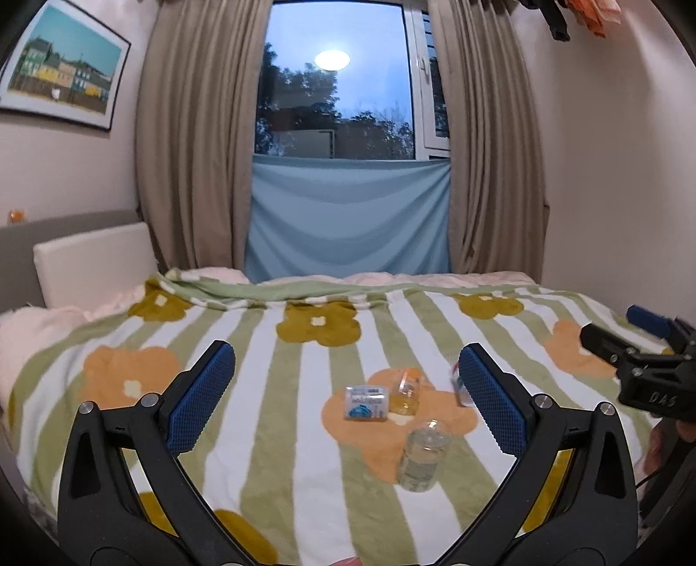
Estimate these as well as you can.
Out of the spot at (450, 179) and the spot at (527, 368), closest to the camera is the spot at (527, 368).
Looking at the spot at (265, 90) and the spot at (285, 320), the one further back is the spot at (265, 90).
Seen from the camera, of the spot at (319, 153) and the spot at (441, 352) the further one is the spot at (319, 153).
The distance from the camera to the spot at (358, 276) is 1167 millimetres.
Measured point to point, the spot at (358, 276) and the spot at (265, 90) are 1106 millimetres apart.
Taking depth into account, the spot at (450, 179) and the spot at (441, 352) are 980 millimetres apart.
